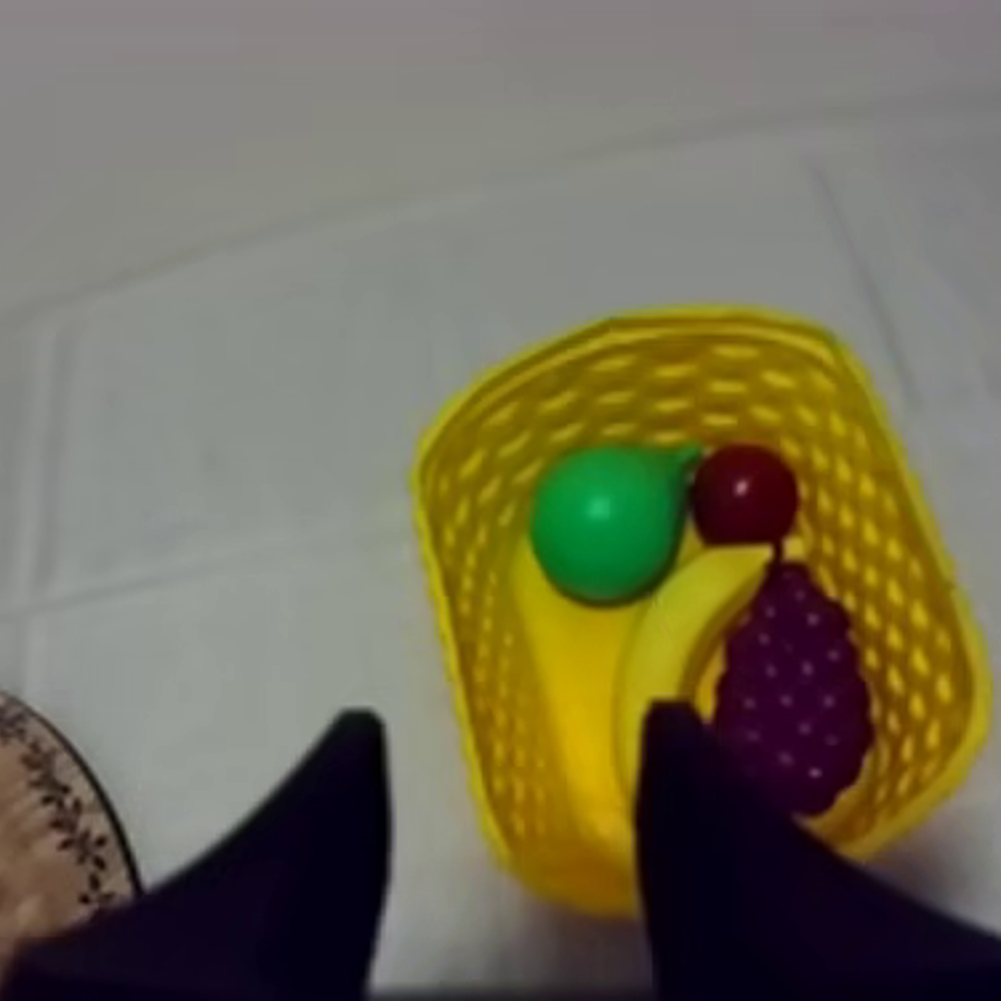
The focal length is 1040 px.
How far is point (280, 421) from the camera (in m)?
0.519
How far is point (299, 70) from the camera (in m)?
0.494
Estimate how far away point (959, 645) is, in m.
0.331
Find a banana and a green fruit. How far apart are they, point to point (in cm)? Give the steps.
Banana: pixel (701, 600), depth: about 41.0 cm
Green fruit: pixel (608, 515), depth: about 41.3 cm
Difference in the image plane: about 5.0 cm
Depth difference = 41.3 - 41.0 = 0.3 cm
Distance = sqrt(difference in the image plane^2 + depth difference^2) = sqrt(5.0^2 + 0.3^2) = 5.0 cm
